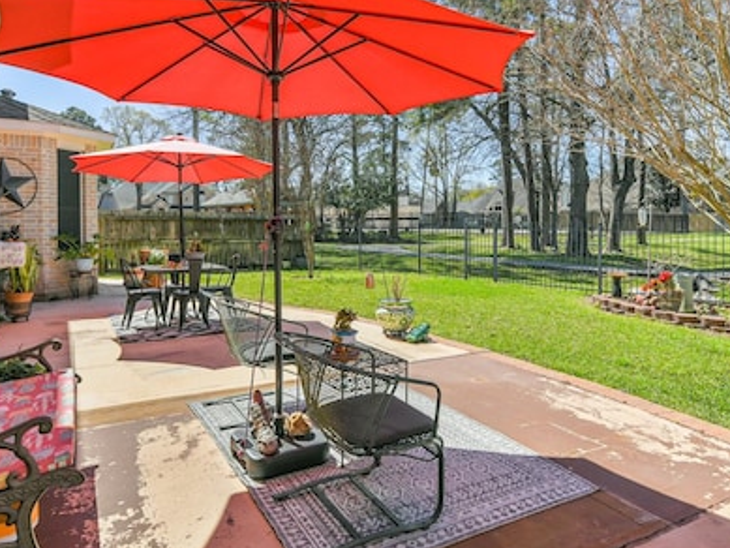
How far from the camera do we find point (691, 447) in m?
3.68

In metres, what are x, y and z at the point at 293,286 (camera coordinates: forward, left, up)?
(12.11, 1.55, -0.23)

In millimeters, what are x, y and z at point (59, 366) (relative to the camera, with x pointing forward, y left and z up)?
(5578, 3034, -904)

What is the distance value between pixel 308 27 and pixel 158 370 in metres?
3.56

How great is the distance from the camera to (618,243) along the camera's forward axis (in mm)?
19608

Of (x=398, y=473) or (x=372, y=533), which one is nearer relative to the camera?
(x=372, y=533)

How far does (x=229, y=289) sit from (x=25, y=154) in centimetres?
581

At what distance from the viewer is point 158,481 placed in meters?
3.26

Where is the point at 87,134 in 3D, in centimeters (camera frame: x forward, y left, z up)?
(1021, 521, 264)

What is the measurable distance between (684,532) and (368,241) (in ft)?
83.3

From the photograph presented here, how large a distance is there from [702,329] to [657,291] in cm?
105

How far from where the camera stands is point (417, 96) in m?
4.26

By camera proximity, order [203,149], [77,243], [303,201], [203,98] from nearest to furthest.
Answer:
[203,98] < [203,149] < [77,243] < [303,201]

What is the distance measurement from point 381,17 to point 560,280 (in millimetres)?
11017

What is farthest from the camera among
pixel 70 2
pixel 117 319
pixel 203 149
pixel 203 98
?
pixel 117 319

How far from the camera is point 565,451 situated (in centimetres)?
365

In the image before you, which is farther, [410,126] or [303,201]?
[410,126]

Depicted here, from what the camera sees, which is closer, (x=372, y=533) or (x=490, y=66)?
(x=372, y=533)

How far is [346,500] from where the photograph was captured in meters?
3.06

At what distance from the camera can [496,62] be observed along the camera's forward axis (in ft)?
11.3

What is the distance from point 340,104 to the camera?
4642 millimetres

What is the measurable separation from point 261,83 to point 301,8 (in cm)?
141

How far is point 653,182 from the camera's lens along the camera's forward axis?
27590mm
